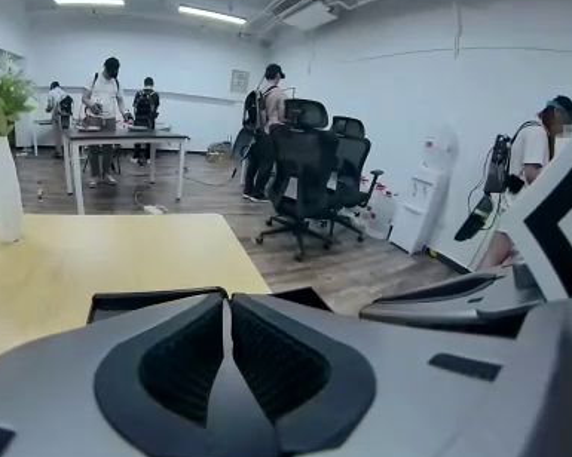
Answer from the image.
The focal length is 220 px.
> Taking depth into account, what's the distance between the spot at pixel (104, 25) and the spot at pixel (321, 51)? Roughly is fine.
116 in.
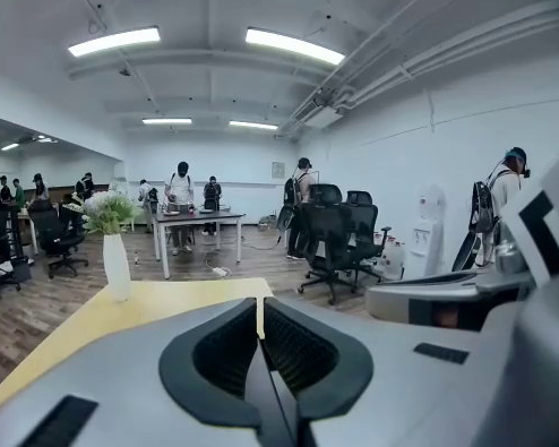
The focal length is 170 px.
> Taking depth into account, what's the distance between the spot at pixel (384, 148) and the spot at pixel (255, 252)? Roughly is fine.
76 in.
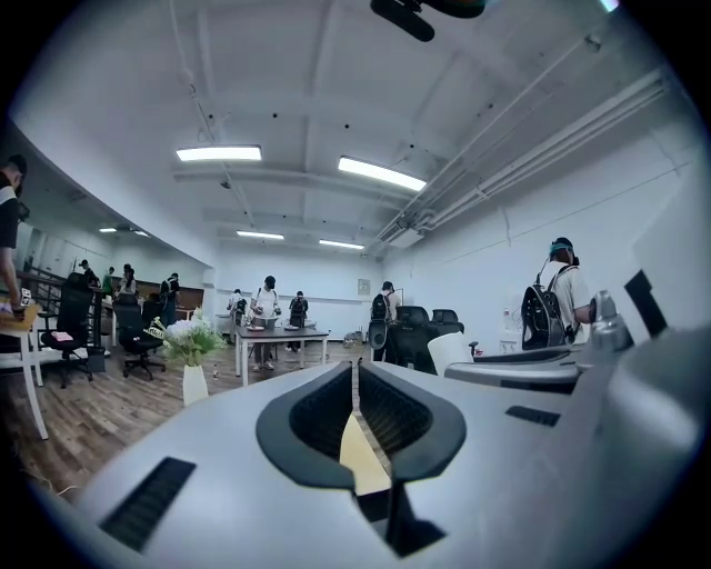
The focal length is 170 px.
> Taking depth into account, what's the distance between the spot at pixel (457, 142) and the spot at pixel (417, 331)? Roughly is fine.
74 in.
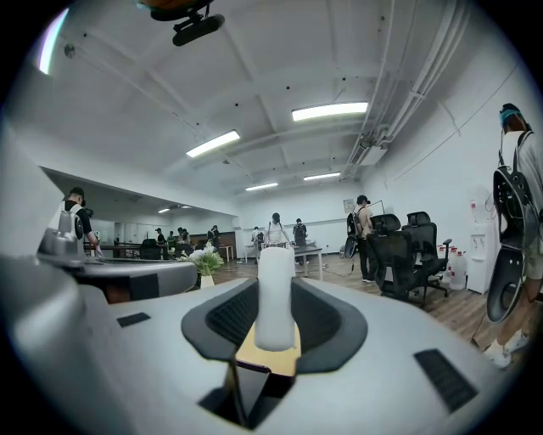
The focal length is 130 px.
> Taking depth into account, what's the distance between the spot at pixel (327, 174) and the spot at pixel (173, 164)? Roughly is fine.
121 in.
